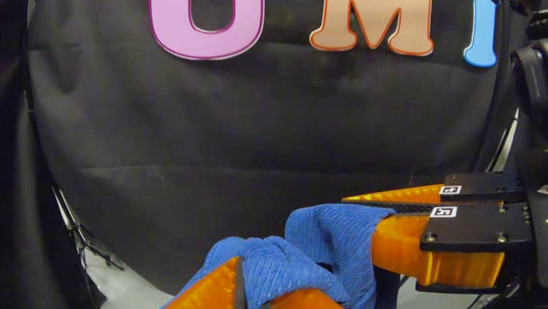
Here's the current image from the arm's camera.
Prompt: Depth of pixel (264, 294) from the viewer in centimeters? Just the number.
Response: 10.1

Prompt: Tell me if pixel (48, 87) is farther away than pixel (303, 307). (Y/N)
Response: Y

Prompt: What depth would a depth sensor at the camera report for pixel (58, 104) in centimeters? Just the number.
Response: 49.2

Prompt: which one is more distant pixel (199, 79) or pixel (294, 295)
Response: pixel (199, 79)

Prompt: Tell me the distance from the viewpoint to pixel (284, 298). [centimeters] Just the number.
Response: 10.2

